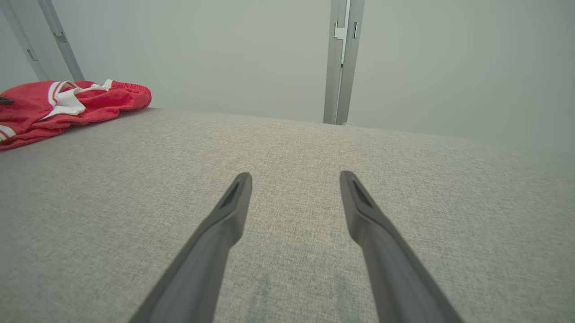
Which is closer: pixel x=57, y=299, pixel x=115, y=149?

pixel x=57, y=299

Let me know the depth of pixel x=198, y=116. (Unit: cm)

38.1

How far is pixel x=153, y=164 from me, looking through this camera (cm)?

25.0

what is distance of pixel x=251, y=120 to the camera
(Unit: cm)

35.8

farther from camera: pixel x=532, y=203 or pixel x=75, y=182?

pixel x=75, y=182

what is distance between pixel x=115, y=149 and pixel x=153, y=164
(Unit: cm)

7.9

